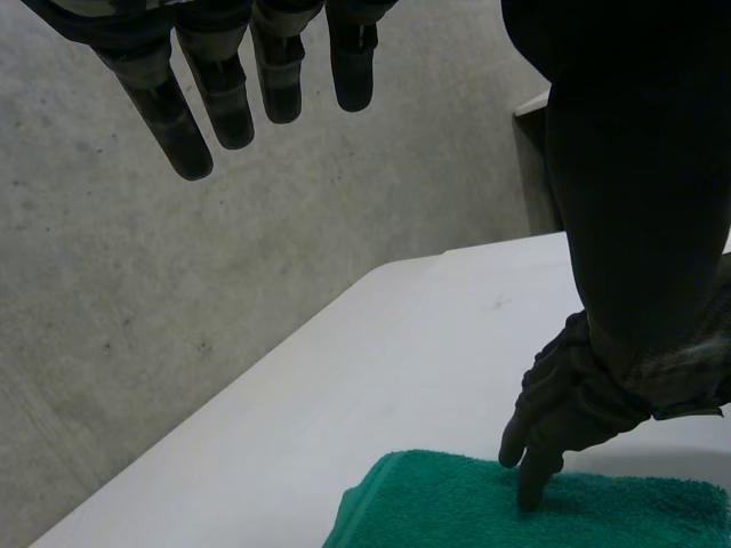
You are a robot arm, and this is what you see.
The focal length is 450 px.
Range to the surface at [624, 480]? -> Approximately 11.2 inches.
From the camera's point of view, how much farther is the surface at [284, 250] than the surface at [90, 505]? -> 11.3 inches, approximately.
What's the depth to the towel at pixel [457, 502]? -> I'd say 12.1 inches.
Say the depth of the surface at [258, 441]. -> The camera is 20.3 inches from the surface at [258, 441].
Estimate the distance that separates the towel at pixel [457, 502] and the surface at [284, 250]. -> I'd say 23.6 inches.
How far off is the surface at [476, 417] from whoever took this picture? -> 15.8 inches.
